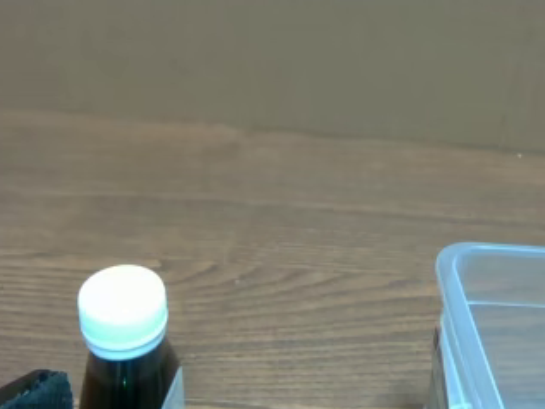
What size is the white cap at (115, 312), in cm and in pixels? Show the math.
Real size ≈ 2.9 cm
Edge pixels: (79, 317), (166, 307)
Apparent size = √((166 - 79)² + (317 - 307)²) = 88 px
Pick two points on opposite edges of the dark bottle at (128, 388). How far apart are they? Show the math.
Real size ≈ 4.0 cm
Edge pixels: (82, 389), (182, 388)
Apparent size = √((182 - 82)² + (389 - 388)²) = 100 px
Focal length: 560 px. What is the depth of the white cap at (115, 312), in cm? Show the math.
Distance from the camera = focal length × real size / apparent size = 560 × 2.9 / 88 = 18.5 cm
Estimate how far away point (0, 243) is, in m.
0.391
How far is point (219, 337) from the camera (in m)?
0.336
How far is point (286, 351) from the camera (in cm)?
33.2
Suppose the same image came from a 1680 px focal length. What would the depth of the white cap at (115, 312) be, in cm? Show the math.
Distance from the camera = focal length × real size / apparent size = 1680 × 2.9 / 88 = 55.4 cm
